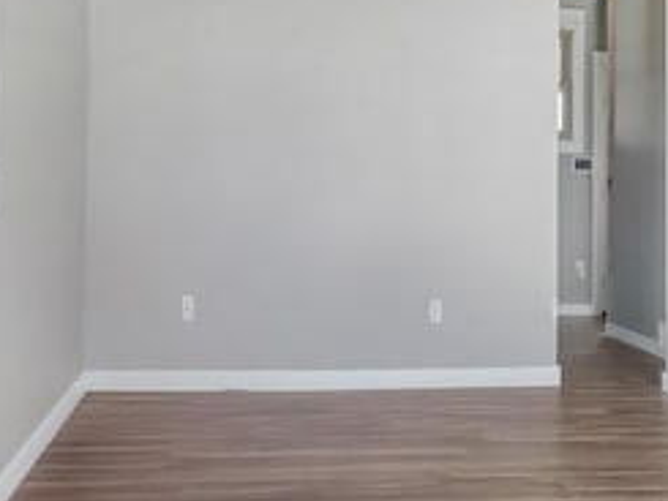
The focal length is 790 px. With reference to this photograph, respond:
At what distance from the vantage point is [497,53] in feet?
13.1

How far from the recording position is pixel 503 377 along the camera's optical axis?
13.7 ft

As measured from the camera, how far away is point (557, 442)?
10.9ft

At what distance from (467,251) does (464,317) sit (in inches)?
13.2

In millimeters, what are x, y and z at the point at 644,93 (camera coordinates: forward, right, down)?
(4786, 1957, -990)

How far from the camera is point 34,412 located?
312 centimetres

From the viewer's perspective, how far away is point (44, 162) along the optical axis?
3.10m

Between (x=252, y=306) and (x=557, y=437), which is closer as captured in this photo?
(x=557, y=437)

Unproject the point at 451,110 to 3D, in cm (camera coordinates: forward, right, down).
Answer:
(401, 61, -74)

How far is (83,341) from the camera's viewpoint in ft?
13.0

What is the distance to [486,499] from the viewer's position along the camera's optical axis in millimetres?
2779

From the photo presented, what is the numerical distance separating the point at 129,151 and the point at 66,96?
0.53 meters

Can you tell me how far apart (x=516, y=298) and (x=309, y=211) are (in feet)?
3.84

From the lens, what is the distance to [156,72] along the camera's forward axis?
12.7 ft

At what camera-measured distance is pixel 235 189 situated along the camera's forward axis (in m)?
3.96

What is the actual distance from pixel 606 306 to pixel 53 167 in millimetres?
4026

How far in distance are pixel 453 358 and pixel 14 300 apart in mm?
2216

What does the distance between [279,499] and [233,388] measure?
1.32 m

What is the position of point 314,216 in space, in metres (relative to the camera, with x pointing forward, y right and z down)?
(4.00, -0.09, -0.19)
